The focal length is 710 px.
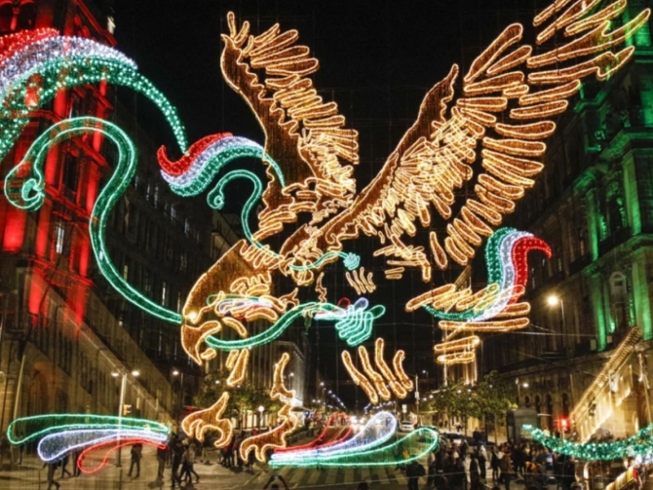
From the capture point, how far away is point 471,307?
1780 centimetres

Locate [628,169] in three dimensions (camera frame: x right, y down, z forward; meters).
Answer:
(17.11, -4.31, 39.60)

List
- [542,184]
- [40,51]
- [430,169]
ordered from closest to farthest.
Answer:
1. [430,169]
2. [40,51]
3. [542,184]

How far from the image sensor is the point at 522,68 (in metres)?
14.7

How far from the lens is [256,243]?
15.7 m

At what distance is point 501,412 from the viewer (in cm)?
4744

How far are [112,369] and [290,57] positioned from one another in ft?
102

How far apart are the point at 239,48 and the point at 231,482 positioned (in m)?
17.4

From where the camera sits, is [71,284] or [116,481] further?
[71,284]

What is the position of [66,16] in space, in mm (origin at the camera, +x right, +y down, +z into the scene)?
(-14553, -12853, 40353)

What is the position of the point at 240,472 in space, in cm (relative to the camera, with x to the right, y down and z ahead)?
(-364, 966, 3027)

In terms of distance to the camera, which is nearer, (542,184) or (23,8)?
(23,8)

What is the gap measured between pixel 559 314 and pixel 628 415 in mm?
14089

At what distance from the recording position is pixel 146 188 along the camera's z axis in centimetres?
5395

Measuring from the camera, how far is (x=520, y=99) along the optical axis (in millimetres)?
12884

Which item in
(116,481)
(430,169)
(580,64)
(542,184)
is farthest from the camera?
(542,184)

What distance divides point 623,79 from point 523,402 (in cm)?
2784

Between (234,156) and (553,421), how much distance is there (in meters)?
42.3

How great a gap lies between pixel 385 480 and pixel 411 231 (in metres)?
17.0

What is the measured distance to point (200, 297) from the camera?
16.6 metres

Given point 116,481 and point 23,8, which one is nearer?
point 116,481

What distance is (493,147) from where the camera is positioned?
14200 mm

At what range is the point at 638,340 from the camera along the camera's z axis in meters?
37.3
